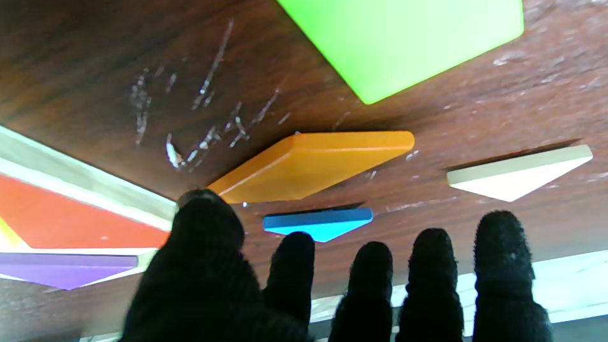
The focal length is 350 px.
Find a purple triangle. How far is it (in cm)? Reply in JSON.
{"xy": [101, 266], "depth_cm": 23.3}
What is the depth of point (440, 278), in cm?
12.7
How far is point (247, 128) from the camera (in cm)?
13.5
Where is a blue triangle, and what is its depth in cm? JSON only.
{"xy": [330, 224], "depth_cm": 21.2}
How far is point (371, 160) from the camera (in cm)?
14.7
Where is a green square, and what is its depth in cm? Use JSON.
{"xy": [392, 39], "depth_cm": 9.3}
